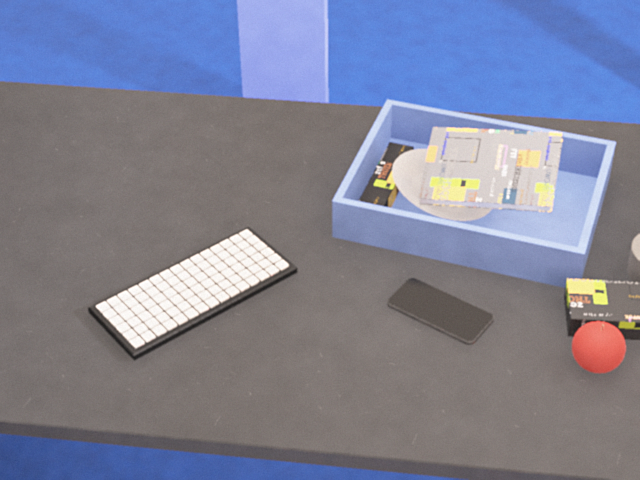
The camera's distance to pixel (x=125, y=331) comes out to 1.8 meters.
From the look of it, the book near (x=491, y=169) is 2.0 meters from the camera.
Pixel (x=282, y=7) appears at a camera distance of 3.2 meters.
In camera coordinates, the keyboard near (x=191, y=292) has a depth of 1.9 meters.
